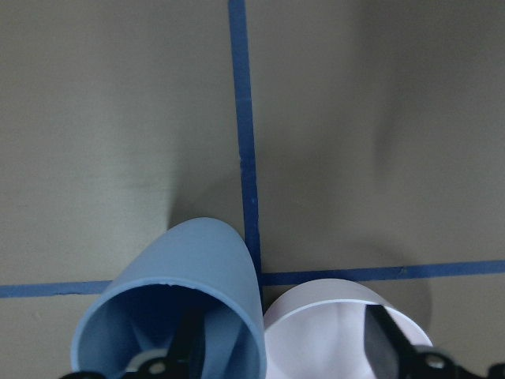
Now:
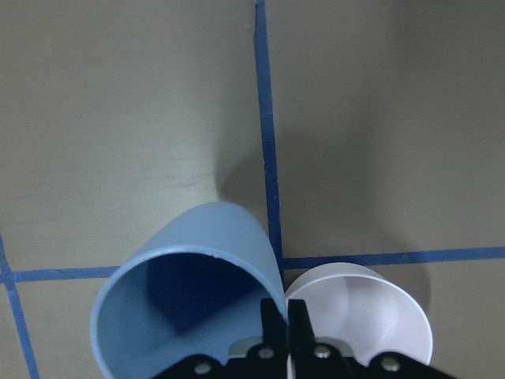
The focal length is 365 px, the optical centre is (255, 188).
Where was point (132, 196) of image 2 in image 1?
[75, 198]
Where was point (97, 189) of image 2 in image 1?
[29, 189]
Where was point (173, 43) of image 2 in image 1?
out of view
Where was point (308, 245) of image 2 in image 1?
[294, 258]
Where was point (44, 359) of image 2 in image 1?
out of view
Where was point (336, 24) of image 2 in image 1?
out of view
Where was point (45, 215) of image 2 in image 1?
out of view
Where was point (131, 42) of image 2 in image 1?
out of view
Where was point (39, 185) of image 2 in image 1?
out of view
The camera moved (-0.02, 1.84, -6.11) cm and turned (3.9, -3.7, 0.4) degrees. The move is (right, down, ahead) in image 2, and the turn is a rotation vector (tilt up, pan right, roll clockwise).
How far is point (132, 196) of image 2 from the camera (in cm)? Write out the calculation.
Same point in image 1: (75, 198)
Lens distortion: small
Corrected for the turn = (75, 198) rotated by (-3.9, 3.7, -0.4) degrees = (103, 223)
Shift in x = 103 - 132 = -29 px
Pixels from centre = 103 - 255 = -152 px
Depth = (focal length × move right - pixels from centre × move ahead) / shift = (365 × (-0.02) - (-152) × (-6.11)) / (-29) = (-7.3 - 928.72) / (-29) = -936.02 / (-29) = 32.3 cm
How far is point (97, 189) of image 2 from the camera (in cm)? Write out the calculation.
Same point in image 1: (29, 189)
Lens distortion: small
Corrected for the turn = (29, 189) rotated by (-3.9, 3.7, -0.4) degrees = (60, 215)
Shift in x = 60 - 97 = -37 px
Pixels from centre = 60 - 255 = -195 px
Depth = (focal length × move right - pixels from centre × move ahead) / shift = (365 × (-0.02) - (-195) × (-6.11)) / (-37) = (-7.3 - 1191.45) / (-37) = -1198.75 / (-37) = 32.4 cm
